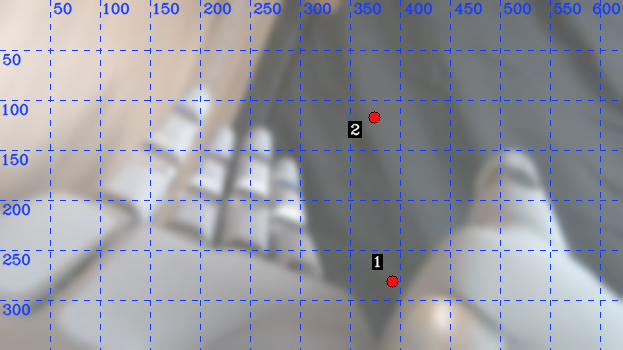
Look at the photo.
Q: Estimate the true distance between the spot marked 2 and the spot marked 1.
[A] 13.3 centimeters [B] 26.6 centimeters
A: [B]
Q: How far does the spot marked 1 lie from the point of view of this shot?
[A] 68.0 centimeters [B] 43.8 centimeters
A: [A]
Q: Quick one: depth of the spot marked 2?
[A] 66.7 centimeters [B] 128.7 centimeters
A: [A]
